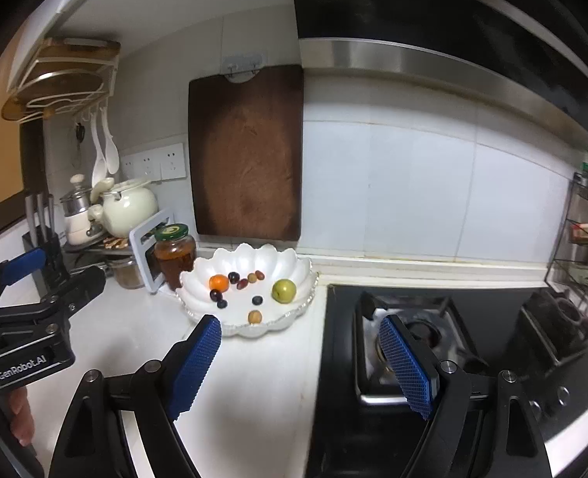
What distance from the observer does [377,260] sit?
560mm

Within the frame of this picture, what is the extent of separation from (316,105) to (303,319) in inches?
17.20

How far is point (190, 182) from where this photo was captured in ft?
1.855

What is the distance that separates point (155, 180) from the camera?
57.0cm

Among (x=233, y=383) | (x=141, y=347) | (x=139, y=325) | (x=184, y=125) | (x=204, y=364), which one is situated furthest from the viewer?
(x=184, y=125)

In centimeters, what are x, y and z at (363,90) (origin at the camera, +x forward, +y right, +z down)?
(41.5, 14.1, -31.0)

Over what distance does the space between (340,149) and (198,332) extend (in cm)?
47.0

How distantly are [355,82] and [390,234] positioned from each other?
0.354 meters

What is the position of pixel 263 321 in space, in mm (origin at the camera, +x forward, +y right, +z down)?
(426, -58, 153)

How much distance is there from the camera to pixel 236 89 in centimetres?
43.1

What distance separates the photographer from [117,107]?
19.62 inches

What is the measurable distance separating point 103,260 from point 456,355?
79.4 cm

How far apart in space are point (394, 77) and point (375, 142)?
15.3cm

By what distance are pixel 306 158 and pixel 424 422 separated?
1.737 ft

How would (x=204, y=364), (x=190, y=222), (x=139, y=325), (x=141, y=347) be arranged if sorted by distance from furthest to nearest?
(x=190, y=222) → (x=139, y=325) → (x=141, y=347) → (x=204, y=364)

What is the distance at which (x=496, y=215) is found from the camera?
17.92 inches

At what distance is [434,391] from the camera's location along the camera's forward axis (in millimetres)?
59

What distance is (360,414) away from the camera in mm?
249

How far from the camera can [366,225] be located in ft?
1.768

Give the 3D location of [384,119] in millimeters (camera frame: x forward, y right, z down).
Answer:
(433, 187, -252)

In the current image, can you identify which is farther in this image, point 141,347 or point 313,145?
point 313,145

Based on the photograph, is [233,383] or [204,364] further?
[233,383]

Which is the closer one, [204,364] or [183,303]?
[204,364]
